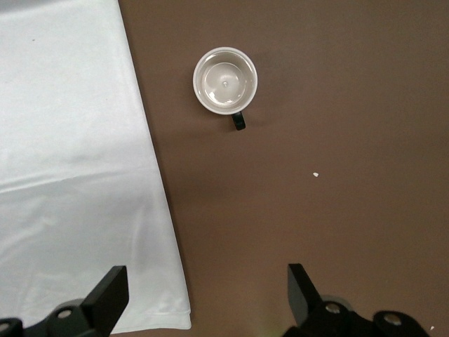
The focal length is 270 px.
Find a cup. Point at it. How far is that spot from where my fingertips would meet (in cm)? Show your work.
Where the fingertips would meet: at (208, 268), depth ≈ 16.4 cm
Cup: at (225, 75), depth ≈ 47.1 cm
Ahead = object depth − fingertip depth = 47.1 − 16.4 = 30.7 cm
Right of the fingertips ≈ 1.0 cm
Down from the fingertips ≈ -22.3 cm
Total distance = √(ahead² + right² + down²) = √(30.7² + 1.0² + (-22.3)²) = 38.0 cm
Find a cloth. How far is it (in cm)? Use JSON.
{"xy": [85, 208], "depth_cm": 53.9}
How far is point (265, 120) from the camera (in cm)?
49.2
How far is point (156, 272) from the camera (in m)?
0.57
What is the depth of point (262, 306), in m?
0.60
